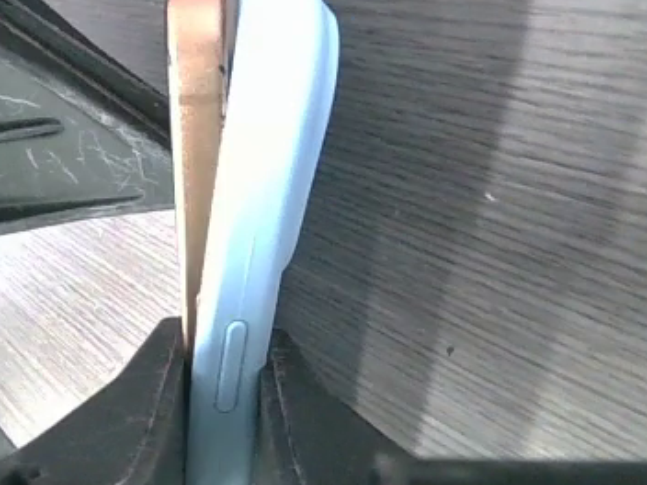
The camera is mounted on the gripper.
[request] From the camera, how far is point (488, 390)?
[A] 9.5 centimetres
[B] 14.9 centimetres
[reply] B
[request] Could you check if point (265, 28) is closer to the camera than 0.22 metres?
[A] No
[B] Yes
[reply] B
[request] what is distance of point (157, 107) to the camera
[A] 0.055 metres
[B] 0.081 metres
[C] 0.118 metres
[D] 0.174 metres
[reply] D
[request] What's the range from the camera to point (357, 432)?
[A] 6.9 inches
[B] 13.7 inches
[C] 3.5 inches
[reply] C
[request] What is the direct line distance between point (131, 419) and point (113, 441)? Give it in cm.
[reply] 0.7 centimetres.
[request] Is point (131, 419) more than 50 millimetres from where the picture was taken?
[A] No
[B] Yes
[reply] B
